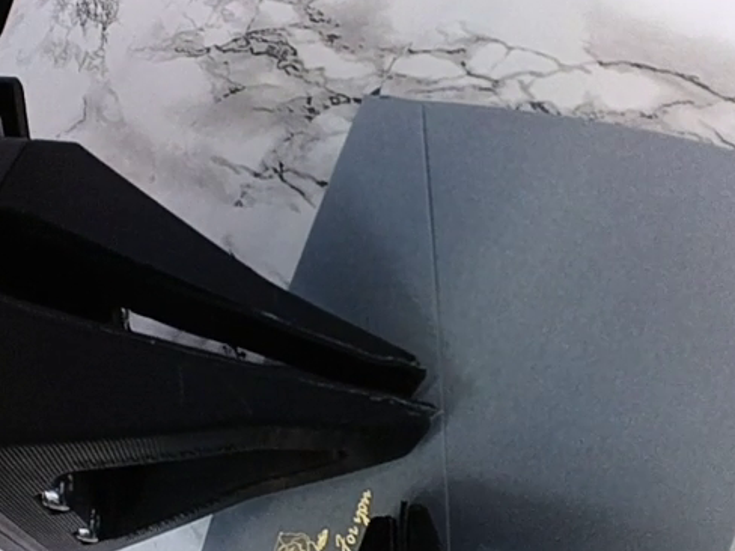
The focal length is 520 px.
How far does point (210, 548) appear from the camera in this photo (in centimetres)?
11.1

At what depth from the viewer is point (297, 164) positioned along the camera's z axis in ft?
0.45

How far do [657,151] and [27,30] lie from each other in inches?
14.17

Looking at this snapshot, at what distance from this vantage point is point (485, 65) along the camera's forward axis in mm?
127

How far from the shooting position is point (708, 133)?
0.10 m

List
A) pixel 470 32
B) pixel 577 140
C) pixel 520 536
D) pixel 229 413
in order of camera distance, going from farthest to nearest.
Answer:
pixel 470 32, pixel 577 140, pixel 520 536, pixel 229 413

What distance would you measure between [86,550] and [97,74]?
7.82 inches

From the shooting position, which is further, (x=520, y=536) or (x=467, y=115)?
(x=467, y=115)

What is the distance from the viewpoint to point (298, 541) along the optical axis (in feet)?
0.34

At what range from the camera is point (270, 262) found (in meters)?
0.13

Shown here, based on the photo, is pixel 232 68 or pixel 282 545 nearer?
pixel 282 545

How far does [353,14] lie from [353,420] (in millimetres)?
128

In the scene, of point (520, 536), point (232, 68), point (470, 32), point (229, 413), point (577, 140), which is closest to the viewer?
point (229, 413)

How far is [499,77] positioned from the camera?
12.4 centimetres

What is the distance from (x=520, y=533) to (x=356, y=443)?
0.126 ft

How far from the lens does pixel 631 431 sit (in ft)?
0.29

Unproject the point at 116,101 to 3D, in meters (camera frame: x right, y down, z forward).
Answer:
(-0.101, -0.070, 0.185)

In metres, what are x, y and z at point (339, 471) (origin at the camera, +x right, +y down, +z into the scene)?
(-0.005, 0.037, 0.094)

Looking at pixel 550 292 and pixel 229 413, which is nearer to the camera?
pixel 229 413

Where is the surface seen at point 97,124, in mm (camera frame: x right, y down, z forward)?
(-110, -61, 185)

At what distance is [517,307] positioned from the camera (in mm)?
103

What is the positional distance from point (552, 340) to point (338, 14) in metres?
0.12

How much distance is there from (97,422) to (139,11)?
0.726 ft
